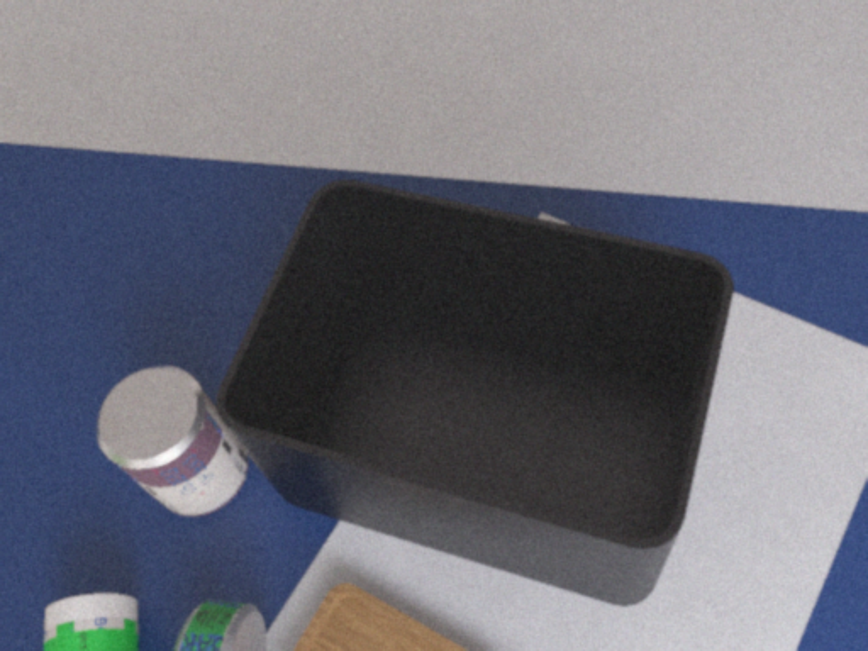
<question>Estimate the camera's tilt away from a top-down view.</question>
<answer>30 deg.</answer>
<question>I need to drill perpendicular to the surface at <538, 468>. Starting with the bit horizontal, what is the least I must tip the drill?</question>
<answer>90 deg.</answer>
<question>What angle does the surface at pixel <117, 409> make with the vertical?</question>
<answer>90 deg.</answer>
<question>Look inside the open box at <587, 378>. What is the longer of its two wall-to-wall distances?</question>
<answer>11 inches.</answer>
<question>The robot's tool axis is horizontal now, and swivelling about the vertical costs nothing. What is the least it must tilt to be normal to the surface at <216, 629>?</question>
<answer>63 deg.</answer>
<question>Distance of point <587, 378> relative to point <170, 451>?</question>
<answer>12 inches.</answer>
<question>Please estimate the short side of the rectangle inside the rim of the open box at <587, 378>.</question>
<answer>7 inches.</answer>
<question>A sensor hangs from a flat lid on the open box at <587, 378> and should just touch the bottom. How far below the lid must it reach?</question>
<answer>5 inches.</answer>
